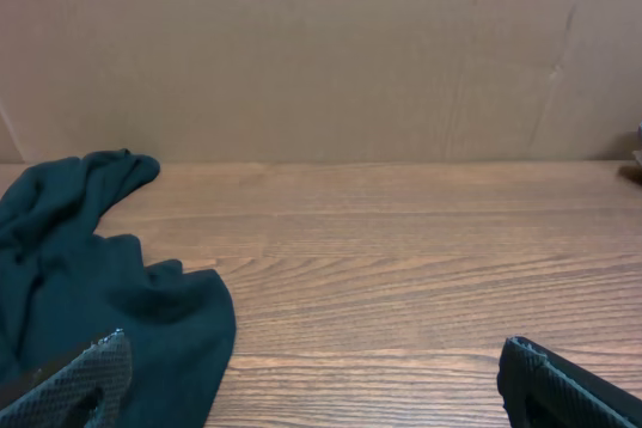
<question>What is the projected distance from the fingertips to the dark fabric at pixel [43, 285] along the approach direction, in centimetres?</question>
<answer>19.1 cm</answer>
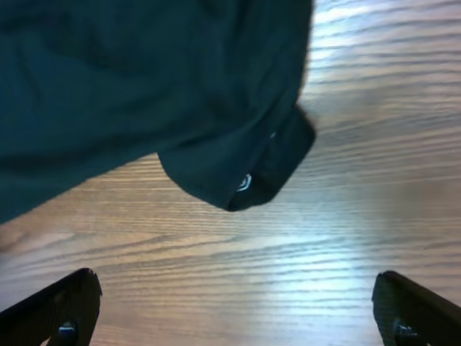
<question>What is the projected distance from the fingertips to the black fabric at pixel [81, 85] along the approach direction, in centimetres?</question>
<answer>20.1 cm</answer>
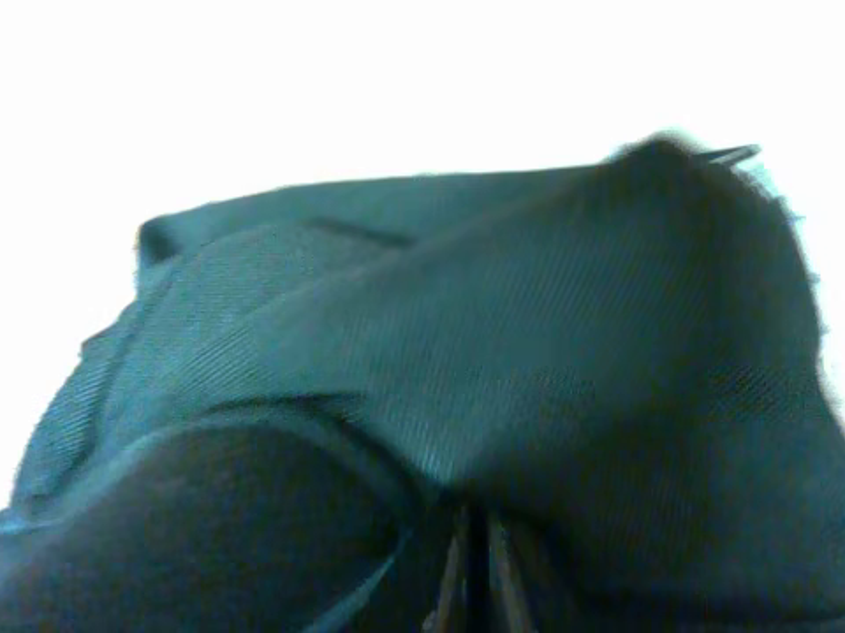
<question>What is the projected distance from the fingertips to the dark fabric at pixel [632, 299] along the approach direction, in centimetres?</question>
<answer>1.8 cm</answer>
